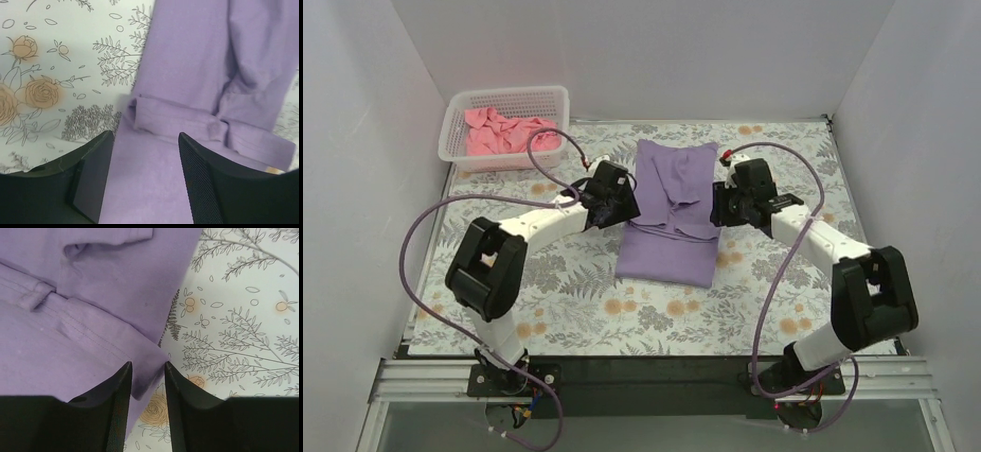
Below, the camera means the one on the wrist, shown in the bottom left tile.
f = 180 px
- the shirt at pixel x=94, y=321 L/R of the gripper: Left
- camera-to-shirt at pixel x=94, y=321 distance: 17 cm
